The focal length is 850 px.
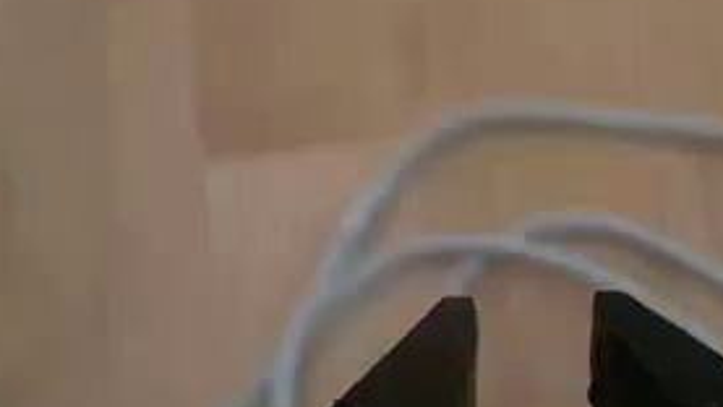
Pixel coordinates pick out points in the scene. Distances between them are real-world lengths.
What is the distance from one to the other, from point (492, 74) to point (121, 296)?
8.4 centimetres

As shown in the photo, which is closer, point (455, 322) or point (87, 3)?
point (455, 322)

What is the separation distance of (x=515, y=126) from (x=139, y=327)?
0.081 m

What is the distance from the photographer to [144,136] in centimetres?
17.1

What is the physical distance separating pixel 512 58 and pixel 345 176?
0.043 meters

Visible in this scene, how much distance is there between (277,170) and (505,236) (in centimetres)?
4.6

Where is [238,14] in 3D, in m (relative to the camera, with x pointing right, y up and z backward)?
(-0.025, 0.040, -0.180)

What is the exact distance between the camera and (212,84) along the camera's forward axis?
17.5cm

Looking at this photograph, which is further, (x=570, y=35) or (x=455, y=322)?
(x=570, y=35)

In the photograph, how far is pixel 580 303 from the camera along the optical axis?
156 mm

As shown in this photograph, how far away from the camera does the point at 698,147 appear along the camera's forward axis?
0.548 feet

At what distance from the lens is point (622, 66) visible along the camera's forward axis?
0.570ft

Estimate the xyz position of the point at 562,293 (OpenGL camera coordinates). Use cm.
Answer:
(3.8, -1.7, -15.7)

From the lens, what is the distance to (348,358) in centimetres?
15.5

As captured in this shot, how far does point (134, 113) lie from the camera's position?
0.173 m

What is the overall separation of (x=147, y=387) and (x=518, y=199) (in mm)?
77

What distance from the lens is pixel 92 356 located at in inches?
6.18

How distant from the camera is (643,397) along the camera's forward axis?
0.079m

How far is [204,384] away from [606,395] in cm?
8.4

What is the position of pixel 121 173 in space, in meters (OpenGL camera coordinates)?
(-0.046, 0.006, -0.169)

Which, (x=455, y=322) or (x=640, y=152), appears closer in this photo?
(x=455, y=322)
